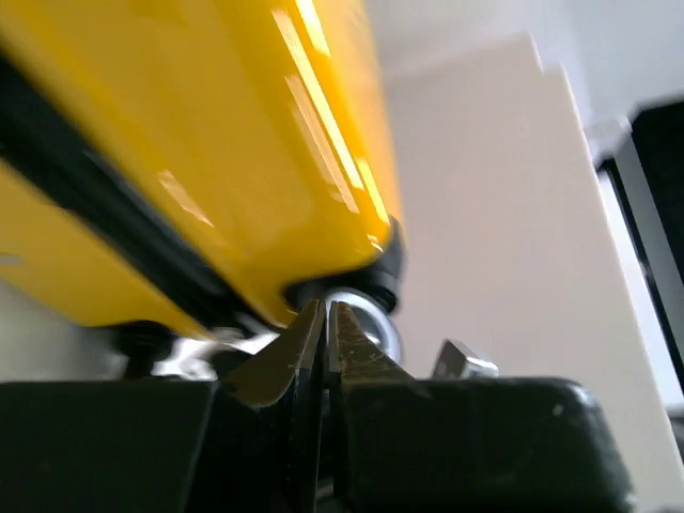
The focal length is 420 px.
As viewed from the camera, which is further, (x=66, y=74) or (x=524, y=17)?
(x=524, y=17)

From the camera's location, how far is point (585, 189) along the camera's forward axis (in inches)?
27.66

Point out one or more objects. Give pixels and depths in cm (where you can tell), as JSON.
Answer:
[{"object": "wheel", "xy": [369, 322]}, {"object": "yellow shell", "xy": [215, 140], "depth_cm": 16.5}]

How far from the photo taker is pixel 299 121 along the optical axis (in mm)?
162

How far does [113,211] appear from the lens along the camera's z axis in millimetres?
185

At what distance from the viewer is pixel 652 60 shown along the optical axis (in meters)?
0.94

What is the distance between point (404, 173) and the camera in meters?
0.83

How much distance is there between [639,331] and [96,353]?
2.368 feet

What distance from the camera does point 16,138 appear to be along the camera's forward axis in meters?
0.16

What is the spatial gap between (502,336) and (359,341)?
0.69m

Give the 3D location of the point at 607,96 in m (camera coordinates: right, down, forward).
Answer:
(0.672, -0.424, 1.059)

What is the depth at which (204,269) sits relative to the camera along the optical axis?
0.710 feet

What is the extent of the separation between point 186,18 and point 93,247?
12.4cm

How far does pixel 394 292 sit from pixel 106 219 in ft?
0.48

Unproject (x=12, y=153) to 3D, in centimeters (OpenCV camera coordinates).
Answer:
(-13.5, -4.4, 16.7)

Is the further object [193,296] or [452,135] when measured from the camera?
[452,135]

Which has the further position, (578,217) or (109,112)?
(578,217)

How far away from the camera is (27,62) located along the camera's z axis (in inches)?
5.71
